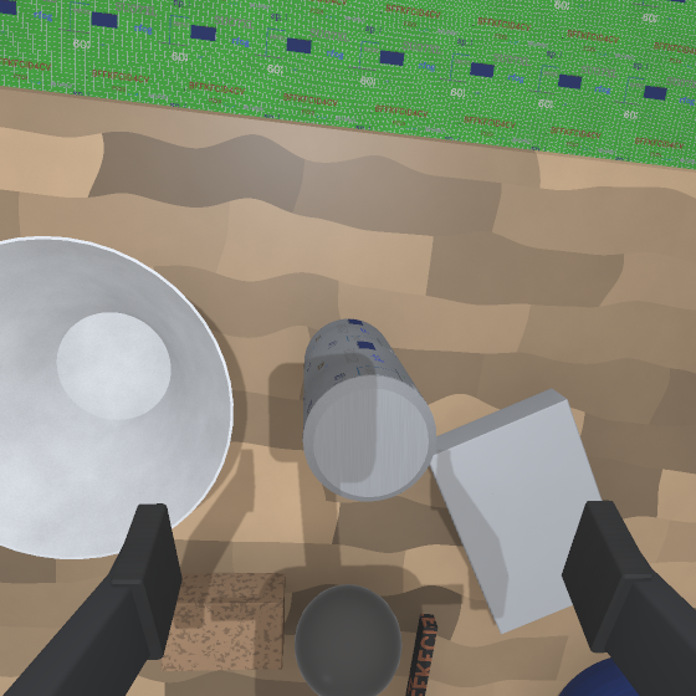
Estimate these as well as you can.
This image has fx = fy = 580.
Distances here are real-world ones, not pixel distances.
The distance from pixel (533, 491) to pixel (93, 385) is 27.2 centimeters.
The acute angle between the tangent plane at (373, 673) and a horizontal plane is 23 deg.
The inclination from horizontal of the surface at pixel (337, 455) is 0 deg.
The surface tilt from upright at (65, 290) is 32 deg.
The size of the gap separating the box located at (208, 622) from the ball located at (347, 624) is 0.7 centimeters.
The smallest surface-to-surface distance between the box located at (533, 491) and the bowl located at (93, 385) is 12.8 centimeters.
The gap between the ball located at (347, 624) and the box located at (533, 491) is 5.7 centimeters.
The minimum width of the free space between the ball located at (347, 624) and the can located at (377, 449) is 11.3 centimeters.
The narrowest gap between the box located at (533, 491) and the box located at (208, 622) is 11.5 centimeters.
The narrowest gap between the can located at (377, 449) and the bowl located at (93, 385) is 3.3 centimeters.
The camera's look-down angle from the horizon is 77 deg.
